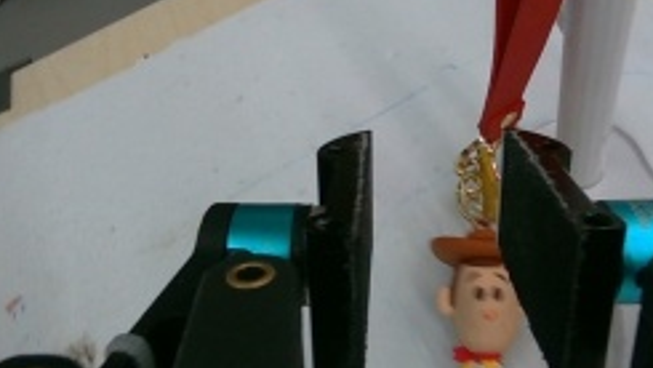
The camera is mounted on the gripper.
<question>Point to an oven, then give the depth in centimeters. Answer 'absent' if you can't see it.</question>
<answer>absent</answer>
<question>How far is the gold trinket @ column 475, row 166 from pixel column 193, row 238? I need it in centimeters. Leave out the unit. Answer 'absent' if you can't see it.</question>
<answer>13.7</answer>
<question>Where in the image can you see the white post? Answer 'absent' if you can't see it.</question>
<answer>column 598, row 12</answer>
<question>what depth is the small cowboy doll at
I need it in centimeters. Leave out the unit. Answer 'absent' if you can't see it.</question>
<answer>20.2</answer>
